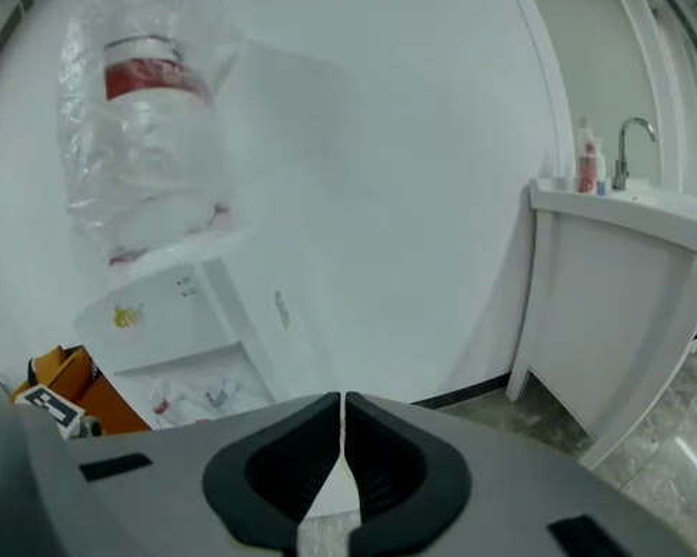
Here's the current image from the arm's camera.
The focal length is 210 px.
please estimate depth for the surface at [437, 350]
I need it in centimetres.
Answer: 61.0 cm
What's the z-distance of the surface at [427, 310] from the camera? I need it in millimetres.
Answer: 557 mm
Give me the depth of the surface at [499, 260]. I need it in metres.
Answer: 0.523 m
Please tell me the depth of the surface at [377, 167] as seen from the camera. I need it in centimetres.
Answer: 43.2 cm
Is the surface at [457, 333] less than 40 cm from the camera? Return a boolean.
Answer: false
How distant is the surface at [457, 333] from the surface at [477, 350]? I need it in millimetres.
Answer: 129 mm
